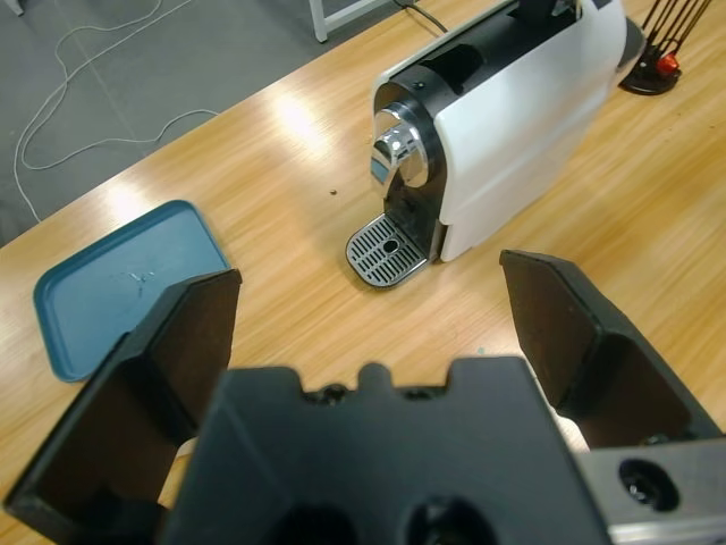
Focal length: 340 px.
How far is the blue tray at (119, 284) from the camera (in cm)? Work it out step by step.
Physical size ≈ 24.5 cm
Edge pixels: (44, 342), (202, 218)
Apparent size = √((202 − 44)² + (342 − 218)²) = 201 px
Depth = focal length × physical size ÷ apparent size = 340 × 24.5 ÷ 201 = 41.4 cm
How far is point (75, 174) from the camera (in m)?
1.554
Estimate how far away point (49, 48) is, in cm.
193.0
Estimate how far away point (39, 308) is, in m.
0.425
